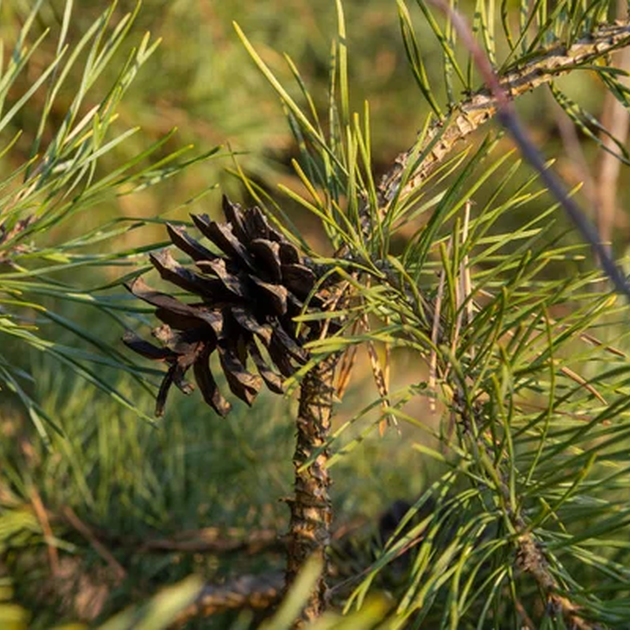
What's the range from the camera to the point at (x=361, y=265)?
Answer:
I'd say 29.4 centimetres.
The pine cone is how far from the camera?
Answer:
Approximately 30.2 centimetres.
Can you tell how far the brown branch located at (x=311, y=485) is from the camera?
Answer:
Depth: 30.1 centimetres.
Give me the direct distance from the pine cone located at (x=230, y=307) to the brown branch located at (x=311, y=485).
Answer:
Roughly 4.2 centimetres.
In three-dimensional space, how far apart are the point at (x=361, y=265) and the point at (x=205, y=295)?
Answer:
My estimate is 3.5 centimetres.
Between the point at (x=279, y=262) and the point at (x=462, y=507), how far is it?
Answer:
Approximately 6.4 centimetres.
